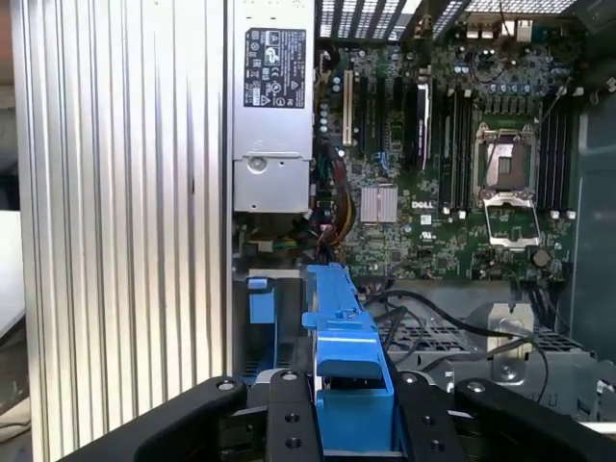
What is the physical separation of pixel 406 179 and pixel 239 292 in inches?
10.11

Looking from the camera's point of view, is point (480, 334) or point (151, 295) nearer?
point (480, 334)

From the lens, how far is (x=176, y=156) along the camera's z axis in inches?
19.67

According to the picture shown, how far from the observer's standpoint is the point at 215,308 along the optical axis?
0.51 m

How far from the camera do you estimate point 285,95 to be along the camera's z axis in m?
0.32

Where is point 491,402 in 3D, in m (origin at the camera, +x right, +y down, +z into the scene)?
(0.049, 0.045, 0.101)

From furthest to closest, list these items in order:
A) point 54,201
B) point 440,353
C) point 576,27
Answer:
1. point 54,201
2. point 576,27
3. point 440,353

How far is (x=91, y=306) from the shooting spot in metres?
0.51

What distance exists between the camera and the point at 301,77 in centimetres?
32.0

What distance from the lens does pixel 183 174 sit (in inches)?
19.73

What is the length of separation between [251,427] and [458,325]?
0.41 metres

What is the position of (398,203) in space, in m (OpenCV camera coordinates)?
(0.114, -0.041, 0.477)

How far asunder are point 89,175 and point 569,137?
0.62 m

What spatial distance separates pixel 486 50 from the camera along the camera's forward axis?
1.510 ft

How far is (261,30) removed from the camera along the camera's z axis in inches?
12.43

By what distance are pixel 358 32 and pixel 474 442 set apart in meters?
0.44

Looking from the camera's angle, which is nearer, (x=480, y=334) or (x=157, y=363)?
(x=480, y=334)

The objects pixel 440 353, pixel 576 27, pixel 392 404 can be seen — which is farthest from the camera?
pixel 576 27

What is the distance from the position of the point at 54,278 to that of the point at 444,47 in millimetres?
593

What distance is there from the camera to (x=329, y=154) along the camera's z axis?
409mm

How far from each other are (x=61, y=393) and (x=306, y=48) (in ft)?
1.76

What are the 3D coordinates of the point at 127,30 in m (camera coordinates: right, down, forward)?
(-0.227, -0.260, 0.476)
